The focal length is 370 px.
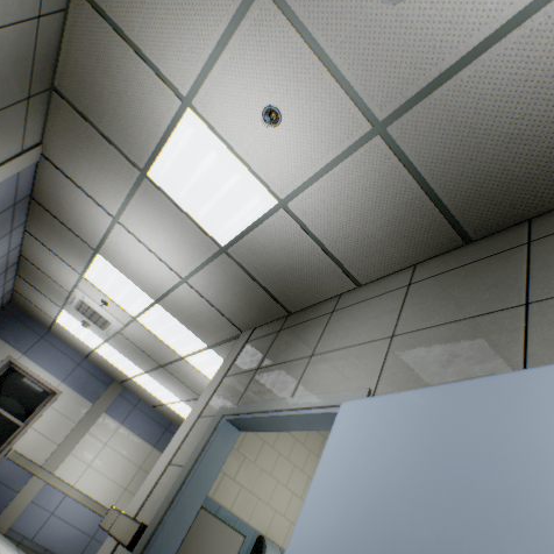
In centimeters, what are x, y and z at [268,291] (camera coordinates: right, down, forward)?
(-8, 15, 390)

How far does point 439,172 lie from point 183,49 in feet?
5.98

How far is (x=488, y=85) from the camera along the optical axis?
1811 mm

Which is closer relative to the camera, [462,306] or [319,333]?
[462,306]

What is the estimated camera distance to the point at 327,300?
3.54 metres

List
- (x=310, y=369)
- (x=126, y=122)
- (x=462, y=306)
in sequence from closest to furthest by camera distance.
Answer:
(x=462, y=306)
(x=310, y=369)
(x=126, y=122)

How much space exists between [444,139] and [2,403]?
379 inches

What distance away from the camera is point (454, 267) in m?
2.40

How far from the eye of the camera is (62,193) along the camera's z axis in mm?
4386

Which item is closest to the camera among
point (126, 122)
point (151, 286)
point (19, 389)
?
point (126, 122)

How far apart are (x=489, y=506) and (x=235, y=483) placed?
3316 millimetres

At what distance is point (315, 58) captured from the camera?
2.11 metres

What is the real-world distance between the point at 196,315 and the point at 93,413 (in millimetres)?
5549

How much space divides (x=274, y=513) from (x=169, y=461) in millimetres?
1360

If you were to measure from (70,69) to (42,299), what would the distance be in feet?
18.7

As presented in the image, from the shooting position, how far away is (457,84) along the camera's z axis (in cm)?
187

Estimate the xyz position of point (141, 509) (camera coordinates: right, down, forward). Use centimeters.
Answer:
(-116, 200, 328)

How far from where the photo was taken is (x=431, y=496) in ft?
4.15

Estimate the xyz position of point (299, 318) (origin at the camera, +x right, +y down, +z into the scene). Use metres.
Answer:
(0.24, 0.42, 3.74)

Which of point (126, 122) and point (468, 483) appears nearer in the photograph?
point (468, 483)

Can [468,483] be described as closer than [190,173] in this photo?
Yes

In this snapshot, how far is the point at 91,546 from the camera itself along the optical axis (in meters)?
8.02

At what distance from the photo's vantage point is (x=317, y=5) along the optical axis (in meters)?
1.92
